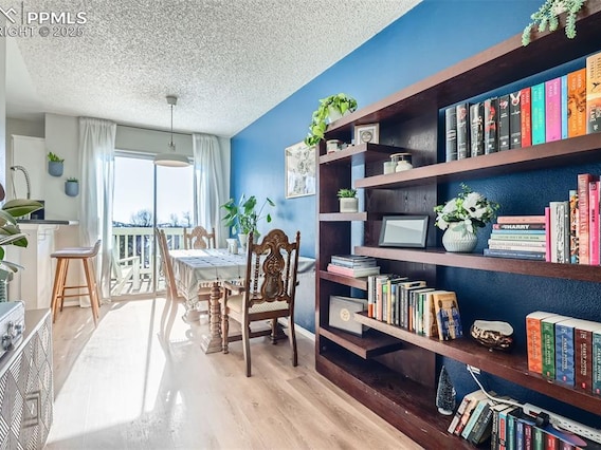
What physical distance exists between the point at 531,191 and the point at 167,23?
246 cm

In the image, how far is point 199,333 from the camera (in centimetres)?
307

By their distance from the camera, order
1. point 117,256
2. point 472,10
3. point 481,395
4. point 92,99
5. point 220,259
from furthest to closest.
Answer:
1. point 117,256
2. point 92,99
3. point 220,259
4. point 472,10
5. point 481,395

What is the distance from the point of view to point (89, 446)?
1509 millimetres

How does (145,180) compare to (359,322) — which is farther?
(145,180)

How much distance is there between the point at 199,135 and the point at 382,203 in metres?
3.62

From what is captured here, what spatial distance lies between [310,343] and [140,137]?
12.4ft

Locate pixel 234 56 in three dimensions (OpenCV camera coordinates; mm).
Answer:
(-559, -1419, 2677)

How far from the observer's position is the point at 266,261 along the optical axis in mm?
2297

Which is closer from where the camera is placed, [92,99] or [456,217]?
[456,217]

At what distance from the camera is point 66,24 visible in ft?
7.19

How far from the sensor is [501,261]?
1.31 metres

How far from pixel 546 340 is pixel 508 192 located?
27.8 inches

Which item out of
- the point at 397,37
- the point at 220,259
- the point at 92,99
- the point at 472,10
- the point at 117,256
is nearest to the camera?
the point at 472,10

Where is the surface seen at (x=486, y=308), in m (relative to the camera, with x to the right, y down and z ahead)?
(0.96, 0.43, 1.68)

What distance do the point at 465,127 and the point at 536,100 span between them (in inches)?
11.8

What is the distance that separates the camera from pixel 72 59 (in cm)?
267

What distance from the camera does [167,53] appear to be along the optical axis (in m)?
2.59

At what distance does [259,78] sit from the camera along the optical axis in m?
3.10

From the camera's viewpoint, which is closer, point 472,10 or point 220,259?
point 472,10

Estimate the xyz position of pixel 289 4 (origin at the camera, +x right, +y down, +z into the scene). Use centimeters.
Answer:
(-7, -142, 206)

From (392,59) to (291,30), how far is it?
76 cm

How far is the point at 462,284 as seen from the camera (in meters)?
1.79
